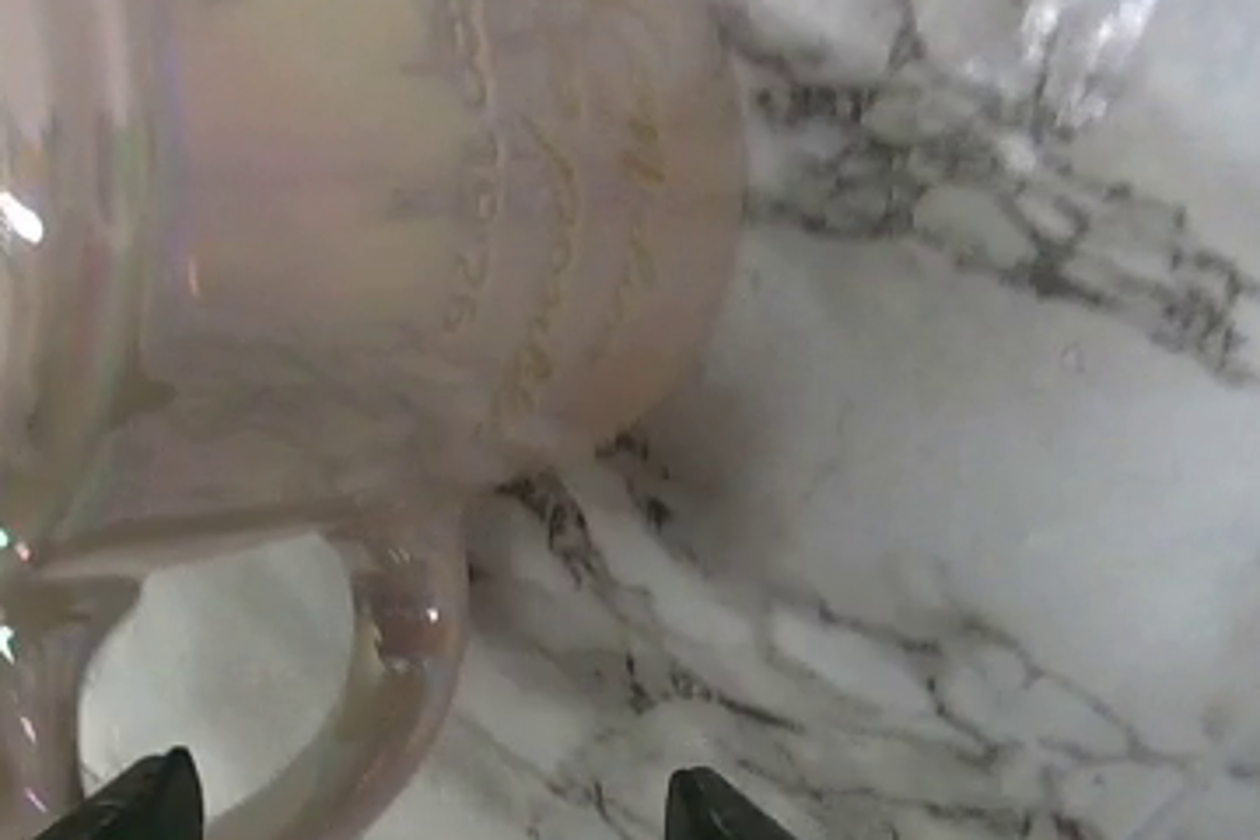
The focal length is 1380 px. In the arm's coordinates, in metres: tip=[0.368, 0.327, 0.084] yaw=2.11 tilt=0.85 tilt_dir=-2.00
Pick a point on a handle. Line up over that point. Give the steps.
Handle: at (400, 705)
Where the gripper would land: (689, 666)
Offset right in the image ≈ -0.016 m
Offset up in the image ≈ 0.004 m
Image right, in the arm's axes = (cos(yaw), sin(yaw)) = (cos(2.11), sin(2.11)) = (-0.513, 0.858)
Image up, in the arm's axes = (-sin(yaw), cos(yaw)) = (-0.858, -0.513)
Move = offset right * image right + offset up * image up = -0.016 * (-0.513, 0.858) + 0.004 * (-0.858, -0.513) = (0.005, -0.016) m
New position = tip + move = (0.368, 0.327) + (0.005, -0.016) = (0.373, 0.311) m
Distance to move = sqrt(0.005^2 + (-0.016)^2) = 0.017 m
Lined up to begin with (within 0.02 m)? 0.017 < 0.02, so yes
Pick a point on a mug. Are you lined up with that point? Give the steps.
Mug: at (155, 152)
Where the gripper would land: (689, 666)
Offset right in the image ≈ 0.008 m (measured in the arm's xy plane; from this camera angle, the point appears left of the landing spot)
Offset up in the image ≈ 0.063 m
Image right, in the arm's axes = (cos(yaw), sin(yaw)) = (cos(2.11), sin(2.11)) = (-0.513, 0.858)
Image up, in the arm's axes = (-sin(yaw), cos(yaw)) = (-0.858, -0.513)
Move = offset right * image right + offset up * image up = 0.008 * (-0.513, 0.858) + 0.063 * (-0.858, -0.513) = (-0.058, -0.025) m
New position = tip + move = (0.368, 0.327) + (-0.058, -0.025) = (0.310, 0.302) m
Distance to move = sqrt((-0.058)^2 + (-0.025)^2) = 0.063 m
Lined up (within 0.02 m)? 0.063 >= 0.02, so no
